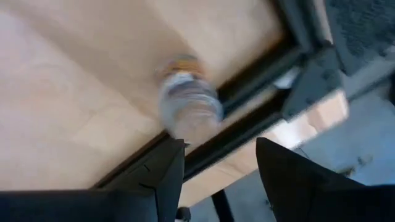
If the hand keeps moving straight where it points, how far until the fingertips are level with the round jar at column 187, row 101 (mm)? About 36 mm.
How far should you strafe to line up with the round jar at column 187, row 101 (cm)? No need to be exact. Probably 2 cm left.
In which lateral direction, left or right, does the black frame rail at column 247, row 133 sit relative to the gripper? The black frame rail at column 247, row 133? right.
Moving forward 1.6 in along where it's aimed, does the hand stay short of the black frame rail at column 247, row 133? Yes.
